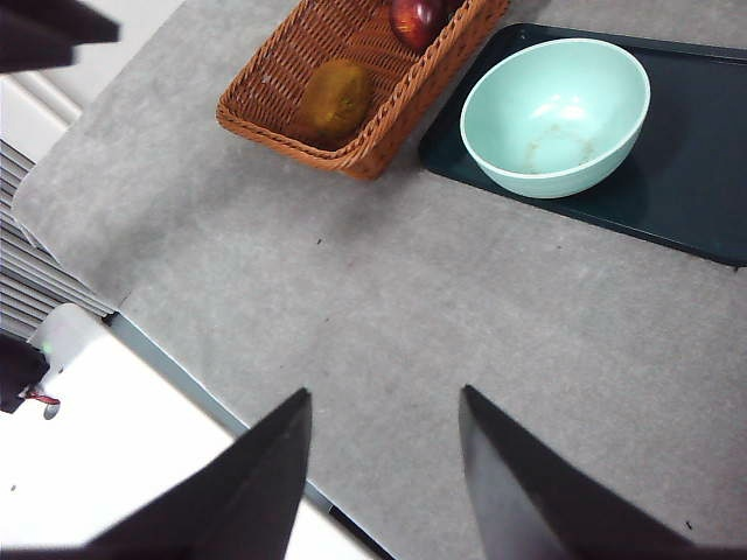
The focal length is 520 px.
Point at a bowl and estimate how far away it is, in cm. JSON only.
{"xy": [556, 117], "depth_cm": 40.2}
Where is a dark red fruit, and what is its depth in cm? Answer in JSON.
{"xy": [416, 18], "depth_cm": 44.3}
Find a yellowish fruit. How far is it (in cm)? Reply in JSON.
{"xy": [336, 99], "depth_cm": 44.8}
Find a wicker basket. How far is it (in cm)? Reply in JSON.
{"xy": [280, 83], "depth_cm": 52.2}
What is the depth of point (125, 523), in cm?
7.2
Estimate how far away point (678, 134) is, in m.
0.365
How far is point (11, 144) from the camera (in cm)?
128.0
